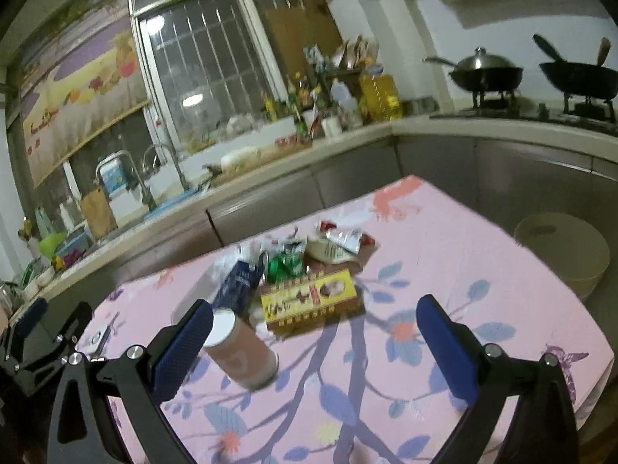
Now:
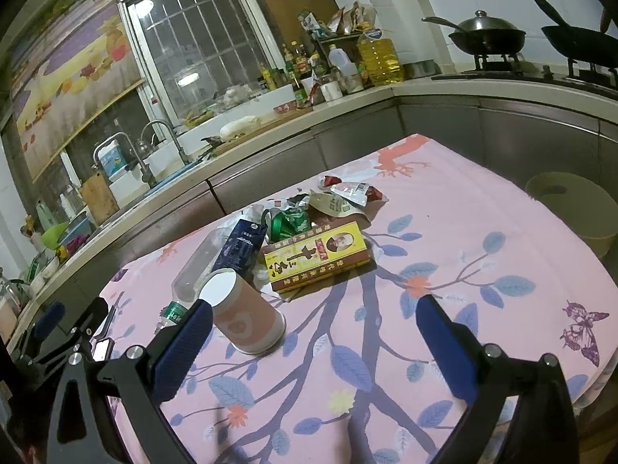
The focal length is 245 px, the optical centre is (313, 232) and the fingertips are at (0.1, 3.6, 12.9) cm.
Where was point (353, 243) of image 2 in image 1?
[344, 290]
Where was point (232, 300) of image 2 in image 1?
[230, 340]
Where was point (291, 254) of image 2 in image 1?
[286, 297]
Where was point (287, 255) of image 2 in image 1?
[282, 298]
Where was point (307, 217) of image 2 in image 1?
[302, 261]
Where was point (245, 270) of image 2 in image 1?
[242, 308]
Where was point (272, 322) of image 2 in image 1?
[266, 360]
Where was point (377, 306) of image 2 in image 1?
[364, 350]
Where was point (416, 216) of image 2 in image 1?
[406, 262]
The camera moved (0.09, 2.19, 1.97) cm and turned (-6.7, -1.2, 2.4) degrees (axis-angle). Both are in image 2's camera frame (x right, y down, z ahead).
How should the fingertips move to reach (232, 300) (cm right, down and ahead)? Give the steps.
Same point in image 1: (230, 340)
Lens distortion: too large to triangulate
Estimated depth ≈ 21.2 cm
Right of the camera ≈ -7.5 cm
Down from the camera ≈ 6.3 cm
Offset = (right, down, depth) - fingertips = (-7.5, 6.3, 21.2) - (0.1, 3.6, 12.9) = (-7.6, 2.7, 8.3) cm
Would closing now pinch that exact spot? no
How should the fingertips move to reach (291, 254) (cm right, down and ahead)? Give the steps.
Same point in image 1: (286, 297)
Lens distortion: too large to triangulate
Estimated depth ≈ 29.3 cm
Right of the camera = (x - centre x) × depth / focal length = (291 - 313) × 29.3 / 245 = -2.6 cm
Down from the camera = (y - centre y) × depth / focal length = (254 - 232) × 29.3 / 245 = 2.6 cm
Offset = (right, down, depth) - fingertips = (-2.6, 2.6, 29.3) - (0.1, 3.6, 12.9) = (-2.7, -1.0, 16.4) cm
Would closing now pinch that exact spot? no
